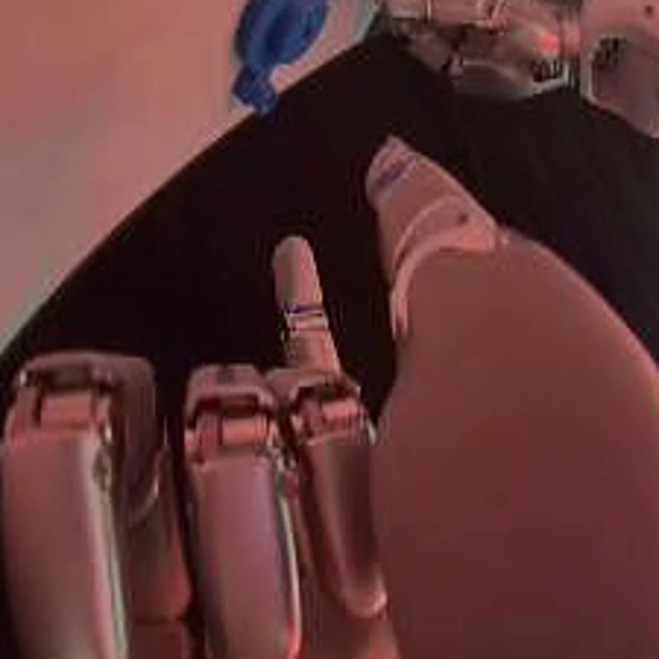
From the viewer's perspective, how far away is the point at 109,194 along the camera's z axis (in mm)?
185

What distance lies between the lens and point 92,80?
0.401 ft

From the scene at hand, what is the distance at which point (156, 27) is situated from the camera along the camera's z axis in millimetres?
132

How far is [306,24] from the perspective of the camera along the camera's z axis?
0.618 feet

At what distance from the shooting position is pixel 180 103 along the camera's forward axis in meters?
0.186

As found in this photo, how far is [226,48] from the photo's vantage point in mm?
183

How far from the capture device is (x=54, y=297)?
0.194 metres

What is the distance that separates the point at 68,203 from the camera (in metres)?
0.159
